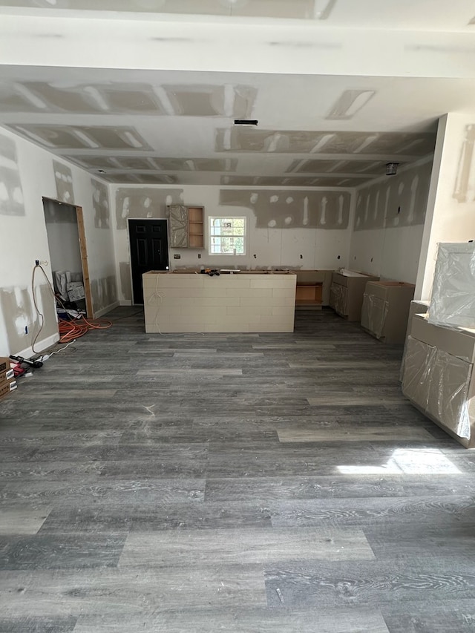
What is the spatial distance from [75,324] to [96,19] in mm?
4313

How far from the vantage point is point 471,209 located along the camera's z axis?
124 inches

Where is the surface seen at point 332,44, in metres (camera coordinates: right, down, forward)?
(0.73, -2.08, 2.27)

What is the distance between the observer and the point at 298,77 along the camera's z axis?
7.70ft

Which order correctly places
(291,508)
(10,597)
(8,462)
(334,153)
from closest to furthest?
(10,597) < (291,508) < (8,462) < (334,153)

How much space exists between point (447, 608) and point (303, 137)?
4.26 metres

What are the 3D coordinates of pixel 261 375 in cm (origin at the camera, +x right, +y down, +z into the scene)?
(28, 68, 344)

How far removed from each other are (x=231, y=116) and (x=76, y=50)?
4.82ft

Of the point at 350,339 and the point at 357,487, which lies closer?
the point at 357,487

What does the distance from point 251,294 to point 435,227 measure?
2.67 meters

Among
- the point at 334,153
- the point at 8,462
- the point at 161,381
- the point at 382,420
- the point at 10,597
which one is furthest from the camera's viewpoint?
the point at 334,153

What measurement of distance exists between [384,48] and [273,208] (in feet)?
14.9

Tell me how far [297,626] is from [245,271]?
15.0 ft

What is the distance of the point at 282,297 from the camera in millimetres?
5008

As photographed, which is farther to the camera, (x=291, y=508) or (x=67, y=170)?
(x=67, y=170)

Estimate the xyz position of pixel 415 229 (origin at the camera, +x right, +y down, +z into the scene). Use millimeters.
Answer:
(2831, -1377, 4688)

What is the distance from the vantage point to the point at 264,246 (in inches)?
275

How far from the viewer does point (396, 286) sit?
4.64 m

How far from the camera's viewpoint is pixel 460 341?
2234 mm

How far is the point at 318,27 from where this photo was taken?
7.34ft

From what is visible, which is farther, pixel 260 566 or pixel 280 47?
pixel 280 47

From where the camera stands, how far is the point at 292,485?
73.5 inches

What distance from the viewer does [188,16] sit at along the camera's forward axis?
212 cm
